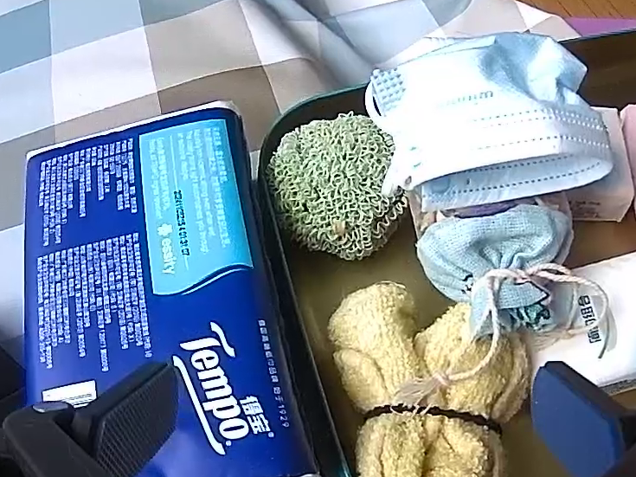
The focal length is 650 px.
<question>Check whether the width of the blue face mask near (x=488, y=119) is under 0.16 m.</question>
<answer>Yes</answer>
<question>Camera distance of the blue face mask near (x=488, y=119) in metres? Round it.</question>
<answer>Roughly 0.20 m</answer>
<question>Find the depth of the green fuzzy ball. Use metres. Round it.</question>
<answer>Roughly 0.26 m</answer>
